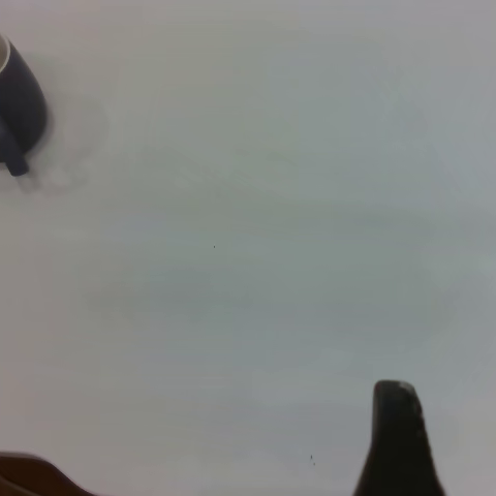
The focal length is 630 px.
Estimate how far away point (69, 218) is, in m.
0.546
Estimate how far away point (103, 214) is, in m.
0.548
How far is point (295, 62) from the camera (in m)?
0.638
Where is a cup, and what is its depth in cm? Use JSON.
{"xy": [5, 98], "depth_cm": 51.7}
